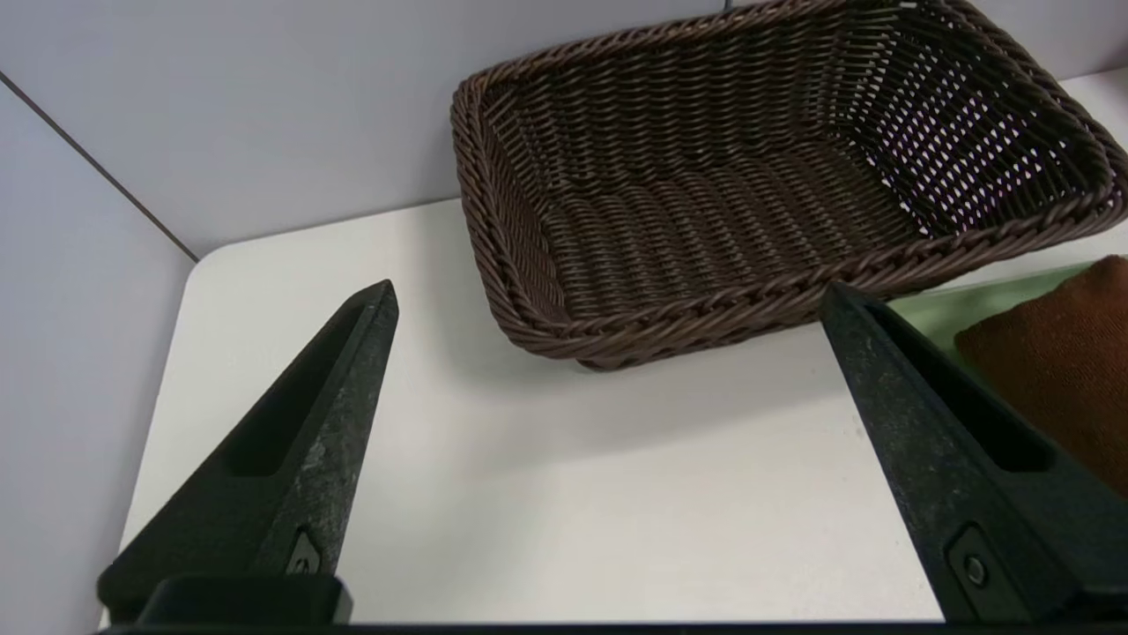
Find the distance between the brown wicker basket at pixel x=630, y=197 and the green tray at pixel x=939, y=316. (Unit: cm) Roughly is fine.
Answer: Measured point to point, the brown wicker basket at pixel x=630, y=197 and the green tray at pixel x=939, y=316 are 20 cm apart.
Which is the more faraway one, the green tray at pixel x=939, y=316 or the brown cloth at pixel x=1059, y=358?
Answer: As for the green tray at pixel x=939, y=316 and the brown cloth at pixel x=1059, y=358, the farther away is the green tray.
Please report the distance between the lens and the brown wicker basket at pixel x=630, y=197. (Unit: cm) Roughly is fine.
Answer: In this image, the depth of the brown wicker basket at pixel x=630, y=197 is roughly 39 cm.
